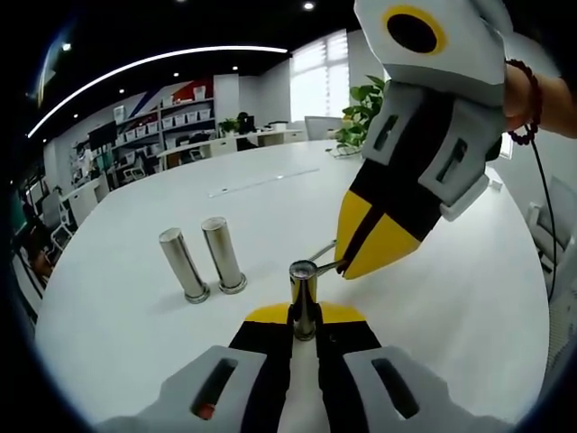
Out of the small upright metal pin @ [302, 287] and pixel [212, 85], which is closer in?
the small upright metal pin @ [302, 287]

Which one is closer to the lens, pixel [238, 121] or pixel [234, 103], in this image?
pixel [238, 121]

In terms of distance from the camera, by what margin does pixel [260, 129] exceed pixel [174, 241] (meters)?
3.56 metres

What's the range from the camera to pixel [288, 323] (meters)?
0.08 metres

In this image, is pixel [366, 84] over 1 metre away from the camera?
yes

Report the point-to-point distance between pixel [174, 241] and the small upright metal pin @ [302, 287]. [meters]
0.09 metres

